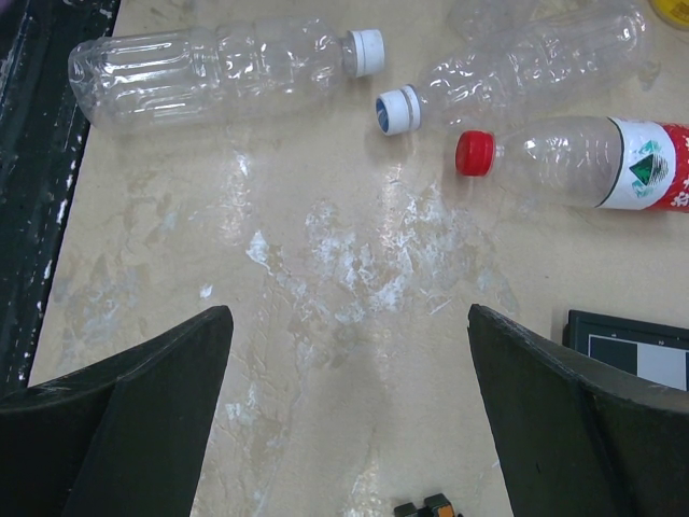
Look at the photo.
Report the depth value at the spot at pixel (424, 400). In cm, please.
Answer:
30 cm.
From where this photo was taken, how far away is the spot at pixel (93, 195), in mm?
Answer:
310 mm.
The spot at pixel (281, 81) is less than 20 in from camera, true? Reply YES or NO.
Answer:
YES.
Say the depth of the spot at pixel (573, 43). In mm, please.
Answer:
305 mm.
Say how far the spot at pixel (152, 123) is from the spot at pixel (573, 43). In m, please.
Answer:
0.31 m.
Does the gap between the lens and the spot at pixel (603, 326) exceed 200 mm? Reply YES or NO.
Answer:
YES.
